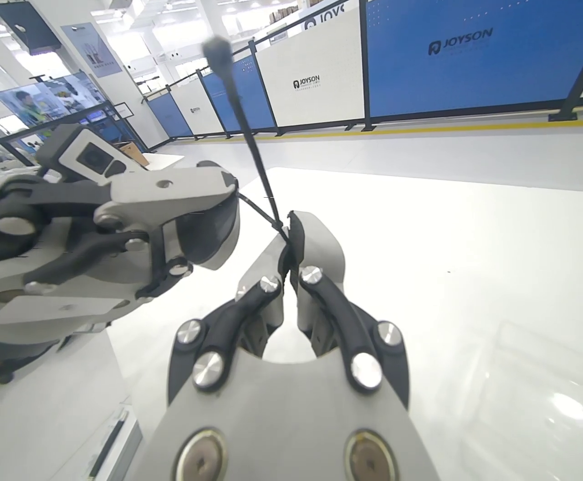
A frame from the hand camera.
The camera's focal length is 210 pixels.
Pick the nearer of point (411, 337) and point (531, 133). point (411, 337)
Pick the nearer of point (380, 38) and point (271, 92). point (380, 38)
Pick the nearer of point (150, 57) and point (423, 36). point (423, 36)
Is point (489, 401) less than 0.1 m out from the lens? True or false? False.
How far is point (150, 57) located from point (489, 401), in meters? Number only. 5.9
